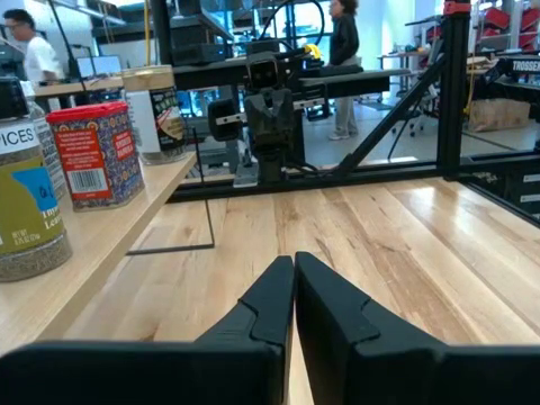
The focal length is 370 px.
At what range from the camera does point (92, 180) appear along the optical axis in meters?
0.300

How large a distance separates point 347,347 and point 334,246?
0.465m

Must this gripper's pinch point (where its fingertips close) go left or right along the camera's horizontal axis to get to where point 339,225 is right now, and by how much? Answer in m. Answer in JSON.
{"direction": "right", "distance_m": 0.104}

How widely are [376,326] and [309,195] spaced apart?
27.29 inches

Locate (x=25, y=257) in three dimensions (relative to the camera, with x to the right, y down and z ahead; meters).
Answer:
(-0.136, 0.030, 0.198)

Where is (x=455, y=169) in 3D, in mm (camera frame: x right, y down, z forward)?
(396, -71, 785)

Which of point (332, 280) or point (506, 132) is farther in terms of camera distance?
point (506, 132)

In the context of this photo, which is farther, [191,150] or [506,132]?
[506,132]

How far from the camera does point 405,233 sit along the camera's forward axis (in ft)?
1.787

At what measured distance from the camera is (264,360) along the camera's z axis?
3.5 centimetres

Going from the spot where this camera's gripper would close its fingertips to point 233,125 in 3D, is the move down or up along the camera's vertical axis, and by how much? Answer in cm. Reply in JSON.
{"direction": "up", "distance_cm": 15.0}

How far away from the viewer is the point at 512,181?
83.6 centimetres

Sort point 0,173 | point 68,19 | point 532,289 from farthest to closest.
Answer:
1. point 68,19
2. point 532,289
3. point 0,173

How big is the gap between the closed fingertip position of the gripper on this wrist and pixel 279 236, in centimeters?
46.3

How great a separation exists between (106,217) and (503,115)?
4.542m

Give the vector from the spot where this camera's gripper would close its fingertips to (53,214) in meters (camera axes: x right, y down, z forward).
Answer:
(-0.137, -0.013, 0.103)

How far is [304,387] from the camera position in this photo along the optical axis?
0.913ft

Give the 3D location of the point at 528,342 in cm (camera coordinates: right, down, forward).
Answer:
(22.4, 12.1, 31.5)

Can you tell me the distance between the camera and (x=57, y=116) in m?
0.279

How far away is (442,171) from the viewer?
0.792 meters

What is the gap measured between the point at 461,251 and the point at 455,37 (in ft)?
1.449

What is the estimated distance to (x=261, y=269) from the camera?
480mm

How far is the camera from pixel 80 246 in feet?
0.781

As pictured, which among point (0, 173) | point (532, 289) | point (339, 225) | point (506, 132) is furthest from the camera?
point (506, 132)

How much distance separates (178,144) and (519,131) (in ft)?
14.207

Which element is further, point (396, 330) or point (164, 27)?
point (164, 27)

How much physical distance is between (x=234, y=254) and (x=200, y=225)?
0.147 m
